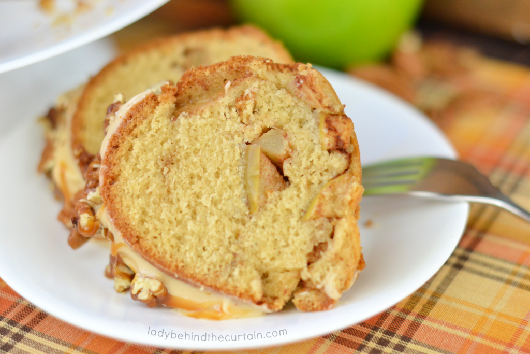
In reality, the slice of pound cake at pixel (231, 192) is 8.2 cm wide.
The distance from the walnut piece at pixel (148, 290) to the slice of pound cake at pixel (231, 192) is 4.1 cm.
